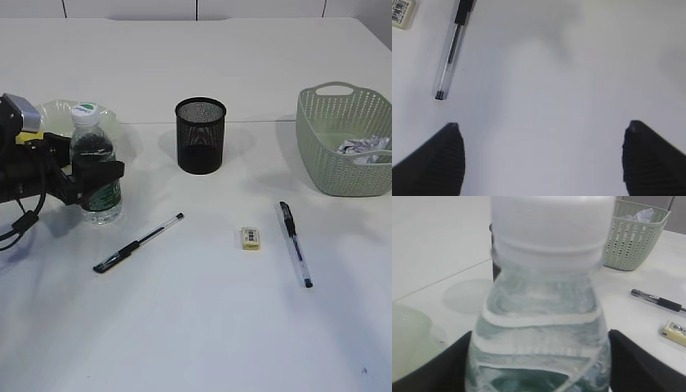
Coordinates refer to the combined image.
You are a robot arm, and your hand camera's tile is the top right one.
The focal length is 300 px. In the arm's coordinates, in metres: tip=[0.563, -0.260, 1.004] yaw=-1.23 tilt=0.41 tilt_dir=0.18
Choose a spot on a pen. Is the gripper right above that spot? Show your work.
Pen: pixel (457, 29)
Going straight down, the gripper lands at: (525, 86)
Error right in the image ≈ -0.071 m
Error up in the image ≈ 0.062 m
Image right, in the arm's axes = (cos(yaw), sin(yaw)) = (cos(-1.23), sin(-1.23)) = (0.334, -0.942)
Image up, in the arm's axes = (-sin(yaw), cos(yaw)) = (0.942, 0.334)
Move = error right × image right + error up × image up = -0.071 × (0.334, -0.942) + 0.062 × (0.942, 0.334) = (0.035, 0.088) m
Goal = tip + move = (0.563, -0.260) + (0.035, 0.088) = (0.598, -0.172) m
Distance to move = √(0.035² + 0.088²) = 0.095 m
Lined up (within 0.02 m)? 0.095 ≥ 0.02, so no
